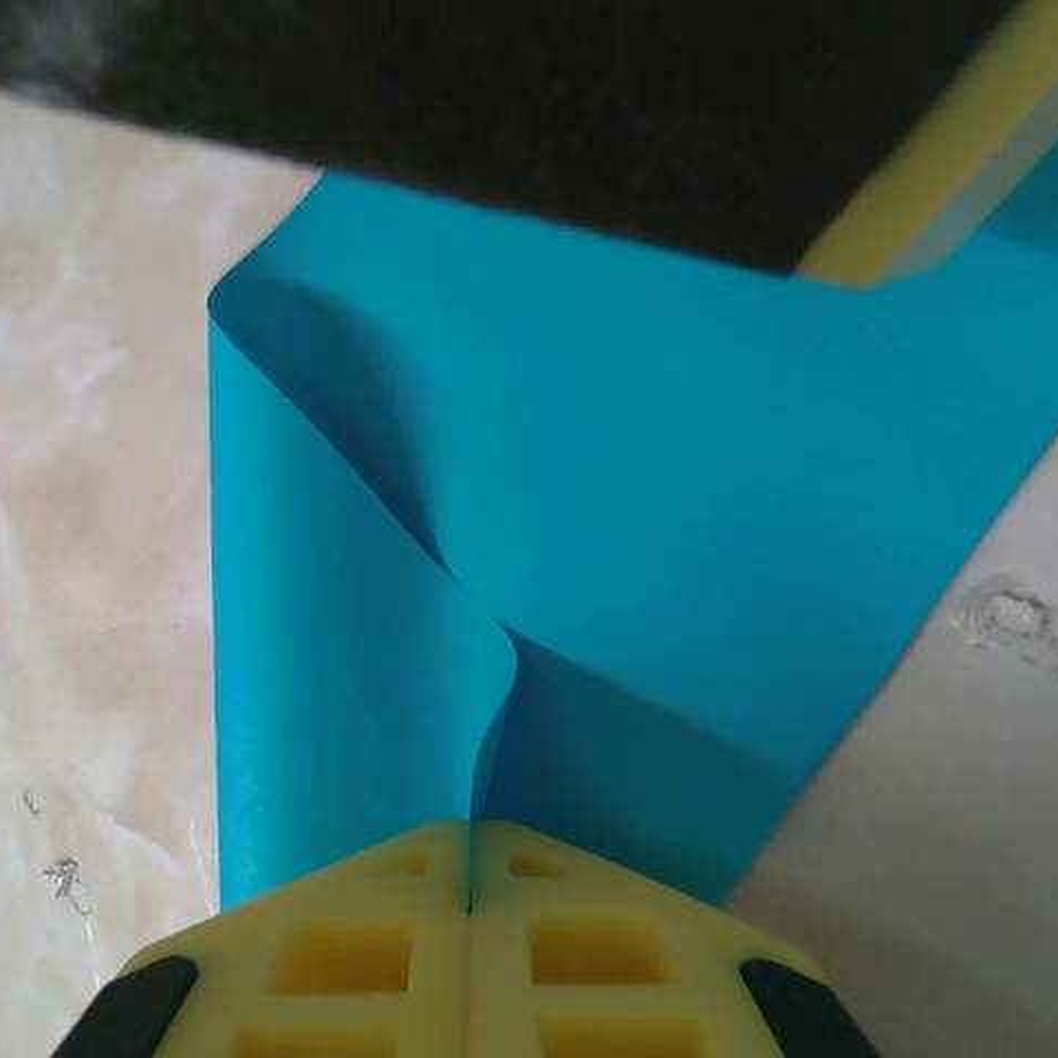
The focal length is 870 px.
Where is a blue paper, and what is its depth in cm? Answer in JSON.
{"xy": [713, 483], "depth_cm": 9.1}
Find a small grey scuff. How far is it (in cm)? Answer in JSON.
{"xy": [1006, 616], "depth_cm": 7.9}
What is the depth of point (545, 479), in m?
0.100
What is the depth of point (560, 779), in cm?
9.4
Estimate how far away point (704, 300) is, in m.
0.093
